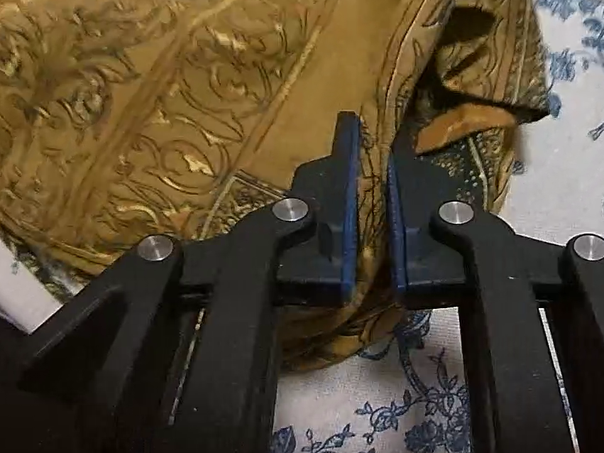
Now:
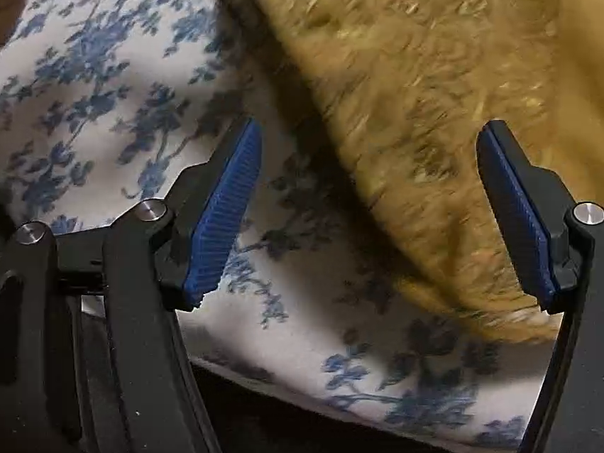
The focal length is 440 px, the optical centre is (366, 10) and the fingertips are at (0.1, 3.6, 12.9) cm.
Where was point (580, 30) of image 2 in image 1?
out of view
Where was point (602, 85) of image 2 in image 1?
out of view
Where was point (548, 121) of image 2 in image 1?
[327, 0]
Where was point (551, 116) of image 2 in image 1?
out of view
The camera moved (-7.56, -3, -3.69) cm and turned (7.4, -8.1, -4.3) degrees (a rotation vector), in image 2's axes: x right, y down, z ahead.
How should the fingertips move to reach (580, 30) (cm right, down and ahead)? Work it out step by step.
In image 1: out of view, so can't triangulate
Depth ≈ 19.9 cm
Right of the camera ≈ 10.6 cm
Down from the camera ≈ 1.0 cm
Offset = (right, down, depth) - fingertips = (10.6, 1.0, 19.9) - (0.1, 3.6, 12.9) = (10.5, -2.6, 7.0) cm
Between the fingers? no
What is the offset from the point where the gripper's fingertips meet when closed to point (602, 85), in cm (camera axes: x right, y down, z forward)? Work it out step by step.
In image 1: out of view, so can't triangulate
Depth ≈ 17.7 cm
Right of the camera ≈ 10.8 cm
Down from the camera ≈ 3.4 cm
Offset = (right, down, depth) - fingertips = (10.8, 3.4, 17.7) - (0.1, 3.6, 12.9) = (10.7, -0.2, 4.8) cm
Between the fingers? no
